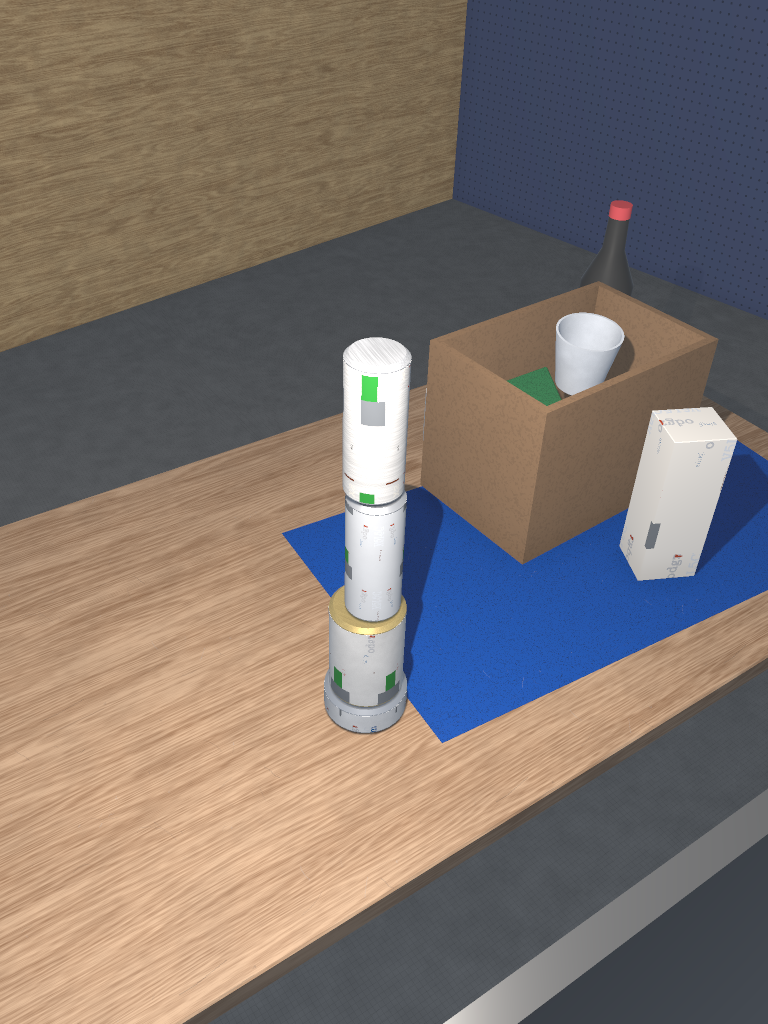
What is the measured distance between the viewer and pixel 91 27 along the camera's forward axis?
9.723 feet

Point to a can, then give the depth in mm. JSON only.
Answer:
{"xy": [365, 654], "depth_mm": 884}

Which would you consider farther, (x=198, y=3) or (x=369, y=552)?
(x=198, y=3)

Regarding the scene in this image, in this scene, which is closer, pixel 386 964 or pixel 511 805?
pixel 511 805

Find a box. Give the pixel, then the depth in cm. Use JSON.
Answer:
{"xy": [676, 491], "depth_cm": 106.4}

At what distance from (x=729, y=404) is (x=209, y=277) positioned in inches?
79.64

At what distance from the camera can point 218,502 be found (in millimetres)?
1242

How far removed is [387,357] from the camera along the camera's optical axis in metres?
0.72

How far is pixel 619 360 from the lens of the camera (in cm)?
130.3

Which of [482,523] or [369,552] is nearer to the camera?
[369,552]

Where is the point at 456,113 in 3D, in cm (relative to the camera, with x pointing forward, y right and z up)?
(429.2, 33.0, 181.2)

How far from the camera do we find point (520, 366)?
1.27m

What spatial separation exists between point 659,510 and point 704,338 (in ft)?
0.82

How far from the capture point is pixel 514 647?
1.05 m

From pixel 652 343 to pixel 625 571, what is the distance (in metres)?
0.31

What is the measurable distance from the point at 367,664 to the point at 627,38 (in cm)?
343.5

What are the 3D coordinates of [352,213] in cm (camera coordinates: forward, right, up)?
(413.0, -13.8, 130.6)

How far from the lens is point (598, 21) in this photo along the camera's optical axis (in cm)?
362.7

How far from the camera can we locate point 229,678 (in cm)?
100.6
